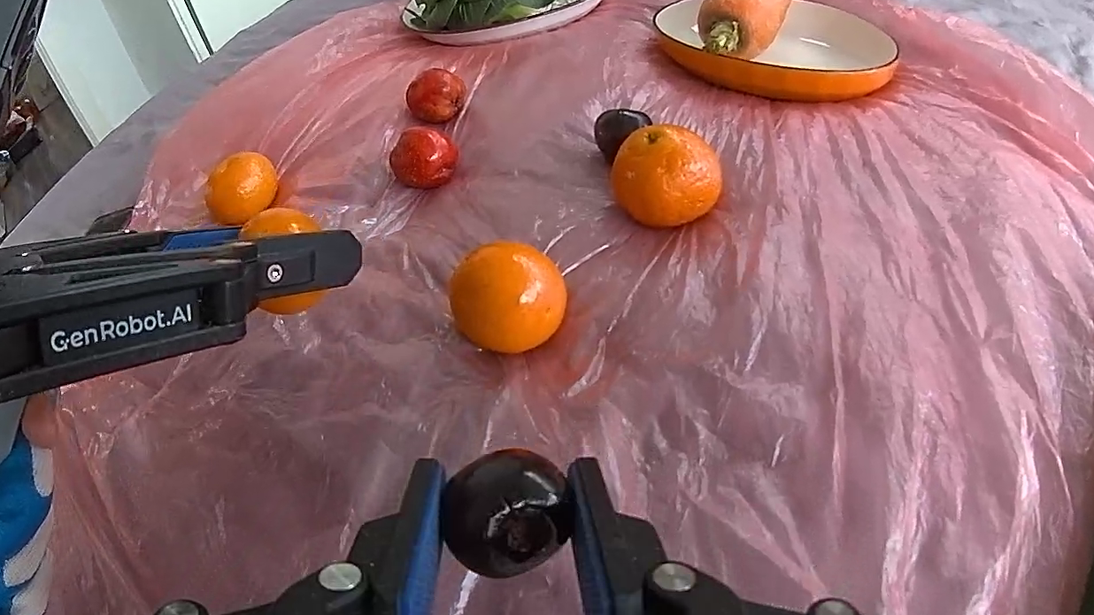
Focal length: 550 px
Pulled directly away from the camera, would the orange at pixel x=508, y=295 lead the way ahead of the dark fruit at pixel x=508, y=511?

Yes.

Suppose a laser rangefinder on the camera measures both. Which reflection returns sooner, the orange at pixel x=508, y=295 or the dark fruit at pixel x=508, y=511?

The dark fruit.

